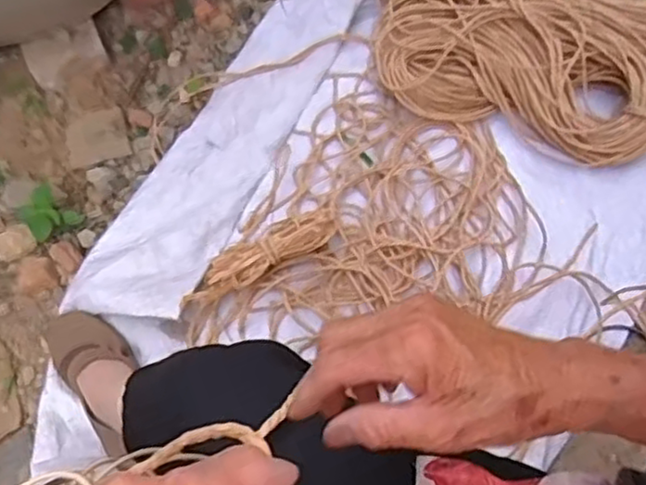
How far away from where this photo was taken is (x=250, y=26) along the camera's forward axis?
1.208 meters

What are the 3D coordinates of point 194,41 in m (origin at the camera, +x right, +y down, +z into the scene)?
(-0.221, -0.344, 1.189)

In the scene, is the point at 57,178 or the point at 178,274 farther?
the point at 57,178

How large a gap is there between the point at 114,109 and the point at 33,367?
41.9 centimetres

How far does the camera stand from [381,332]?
325mm

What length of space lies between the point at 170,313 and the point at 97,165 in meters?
0.321

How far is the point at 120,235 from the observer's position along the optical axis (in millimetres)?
983

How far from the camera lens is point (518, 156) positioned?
1070mm

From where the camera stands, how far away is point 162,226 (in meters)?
0.986

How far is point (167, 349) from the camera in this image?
3.046ft

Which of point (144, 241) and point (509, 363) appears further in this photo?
point (144, 241)

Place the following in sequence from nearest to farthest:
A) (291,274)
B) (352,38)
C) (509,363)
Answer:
1. (509,363)
2. (291,274)
3. (352,38)

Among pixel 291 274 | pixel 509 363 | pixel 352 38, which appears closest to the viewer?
pixel 509 363

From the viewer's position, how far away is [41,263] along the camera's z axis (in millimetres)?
985

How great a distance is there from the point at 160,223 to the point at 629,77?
0.720 m

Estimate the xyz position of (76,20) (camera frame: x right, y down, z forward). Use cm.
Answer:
(-39.8, -35.7, 112.4)

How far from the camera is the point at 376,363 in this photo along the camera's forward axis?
319 mm

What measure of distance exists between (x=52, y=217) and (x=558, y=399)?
0.869 meters

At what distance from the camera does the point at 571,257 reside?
988 mm

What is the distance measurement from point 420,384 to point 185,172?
785 millimetres

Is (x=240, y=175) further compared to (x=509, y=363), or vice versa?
(x=240, y=175)

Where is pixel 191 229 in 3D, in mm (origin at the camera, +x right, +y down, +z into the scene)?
(-190, -18, 999)

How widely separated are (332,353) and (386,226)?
0.681 metres
